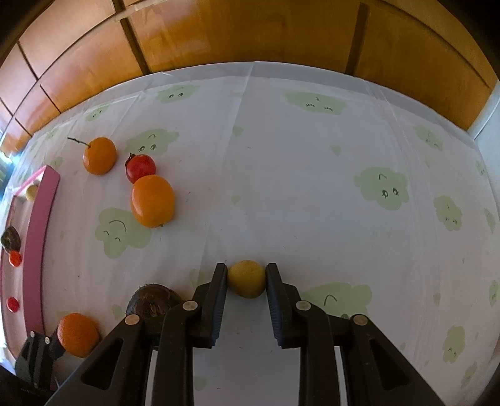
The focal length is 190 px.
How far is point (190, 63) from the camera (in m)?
0.25
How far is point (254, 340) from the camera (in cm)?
10.4
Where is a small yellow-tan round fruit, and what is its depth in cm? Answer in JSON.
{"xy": [247, 279], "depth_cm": 10.6}
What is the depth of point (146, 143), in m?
0.17
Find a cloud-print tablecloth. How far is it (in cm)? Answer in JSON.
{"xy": [312, 187], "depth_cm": 14.0}
